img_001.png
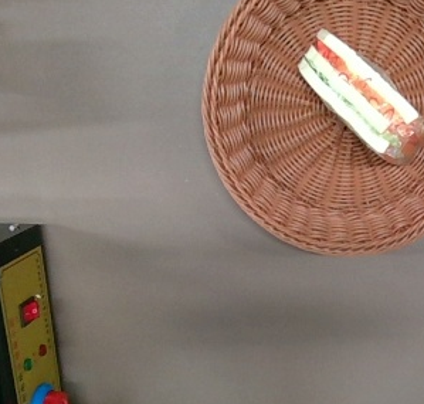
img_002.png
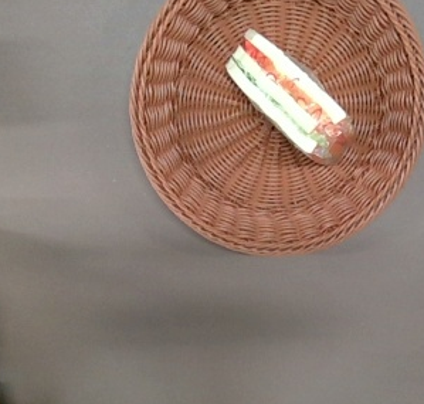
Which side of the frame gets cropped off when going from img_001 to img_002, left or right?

Left

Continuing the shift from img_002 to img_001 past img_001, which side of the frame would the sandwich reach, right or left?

Right

